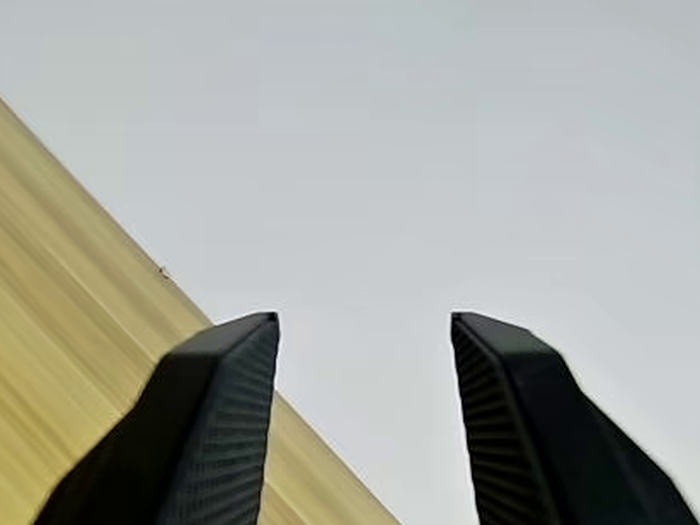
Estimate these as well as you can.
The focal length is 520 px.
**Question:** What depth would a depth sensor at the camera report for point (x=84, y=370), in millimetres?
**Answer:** Approximately 447 mm.

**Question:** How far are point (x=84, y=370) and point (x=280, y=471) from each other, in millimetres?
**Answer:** I get 236 mm.

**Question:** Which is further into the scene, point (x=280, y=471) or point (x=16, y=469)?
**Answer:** Point (x=280, y=471).

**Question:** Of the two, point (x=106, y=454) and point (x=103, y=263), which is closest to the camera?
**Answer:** Point (x=106, y=454), I think.

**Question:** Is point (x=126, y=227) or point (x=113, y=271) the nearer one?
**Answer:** Point (x=113, y=271) sits closer.

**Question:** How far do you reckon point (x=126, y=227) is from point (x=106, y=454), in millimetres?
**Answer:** Approximately 729 mm.

